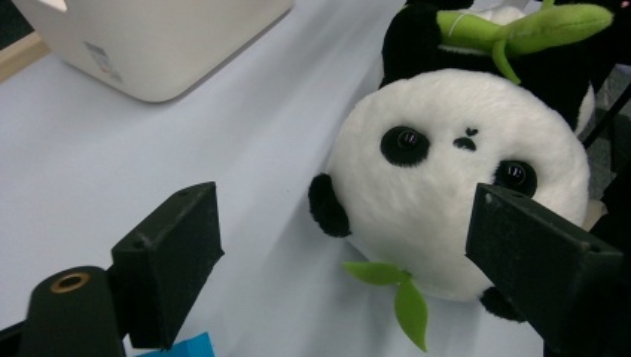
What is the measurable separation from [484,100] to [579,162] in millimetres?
56

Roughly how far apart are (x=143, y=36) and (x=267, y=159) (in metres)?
0.13

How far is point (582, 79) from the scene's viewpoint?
175 millimetres

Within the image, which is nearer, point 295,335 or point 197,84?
point 295,335

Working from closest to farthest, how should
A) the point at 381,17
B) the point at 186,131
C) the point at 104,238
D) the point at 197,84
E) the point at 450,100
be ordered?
the point at 450,100 < the point at 104,238 < the point at 186,131 < the point at 197,84 < the point at 381,17

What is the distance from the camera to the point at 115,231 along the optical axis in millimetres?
234

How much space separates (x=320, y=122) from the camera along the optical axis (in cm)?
29.9

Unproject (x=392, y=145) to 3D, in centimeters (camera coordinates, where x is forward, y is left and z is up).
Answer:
(16.4, -3.9, 1.7)

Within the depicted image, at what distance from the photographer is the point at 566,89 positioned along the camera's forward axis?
17.5cm

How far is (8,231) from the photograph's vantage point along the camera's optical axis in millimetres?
232

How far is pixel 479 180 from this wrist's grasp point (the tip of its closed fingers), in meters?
0.07

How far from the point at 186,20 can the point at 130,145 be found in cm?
11.7

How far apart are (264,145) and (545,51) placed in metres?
0.20

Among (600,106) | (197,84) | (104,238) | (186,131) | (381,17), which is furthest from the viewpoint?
(600,106)

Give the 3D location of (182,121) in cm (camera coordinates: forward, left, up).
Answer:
(29.6, 12.3, 5.3)

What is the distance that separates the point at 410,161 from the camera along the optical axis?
0.507 ft

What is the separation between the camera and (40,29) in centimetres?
28.7

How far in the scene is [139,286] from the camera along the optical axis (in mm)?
65

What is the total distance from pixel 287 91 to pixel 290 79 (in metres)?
0.02

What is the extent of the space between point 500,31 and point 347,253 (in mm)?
164

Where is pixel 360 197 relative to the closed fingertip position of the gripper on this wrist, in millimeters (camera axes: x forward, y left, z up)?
(53, -14, -2)

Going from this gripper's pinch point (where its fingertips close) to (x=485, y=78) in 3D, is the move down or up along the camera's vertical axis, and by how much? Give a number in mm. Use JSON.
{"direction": "up", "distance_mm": 57}

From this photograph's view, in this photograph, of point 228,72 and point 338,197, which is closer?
point 338,197

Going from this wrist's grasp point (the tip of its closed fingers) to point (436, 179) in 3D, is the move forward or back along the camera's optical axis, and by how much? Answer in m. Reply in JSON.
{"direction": "forward", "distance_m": 0.030}

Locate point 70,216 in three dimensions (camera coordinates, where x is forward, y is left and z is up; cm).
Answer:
(24.0, 18.4, -2.8)

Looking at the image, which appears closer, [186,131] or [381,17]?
[186,131]

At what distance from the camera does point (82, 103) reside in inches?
12.10
